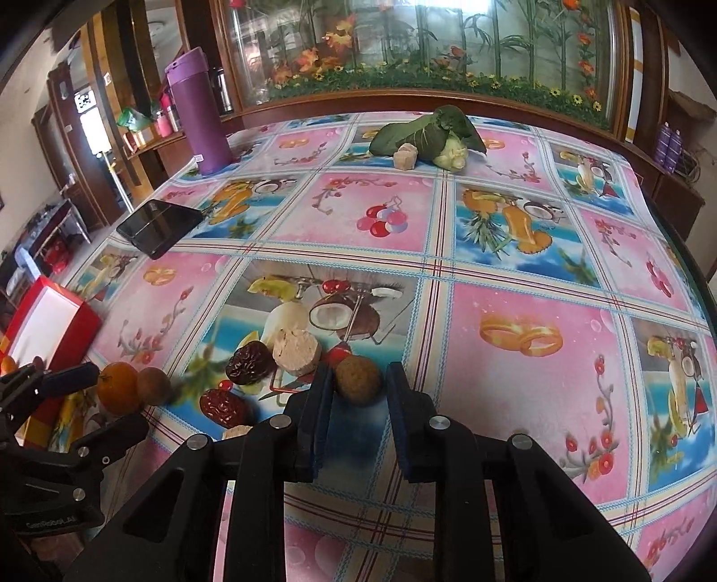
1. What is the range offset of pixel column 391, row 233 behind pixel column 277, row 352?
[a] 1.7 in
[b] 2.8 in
b
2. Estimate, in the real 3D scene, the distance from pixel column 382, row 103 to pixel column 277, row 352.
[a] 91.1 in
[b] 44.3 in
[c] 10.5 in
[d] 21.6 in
b
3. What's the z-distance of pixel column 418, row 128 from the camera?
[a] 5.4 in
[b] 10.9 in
b
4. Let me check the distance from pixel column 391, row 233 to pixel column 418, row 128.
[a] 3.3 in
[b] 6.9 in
b
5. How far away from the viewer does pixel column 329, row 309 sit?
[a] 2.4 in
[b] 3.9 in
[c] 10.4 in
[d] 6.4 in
d
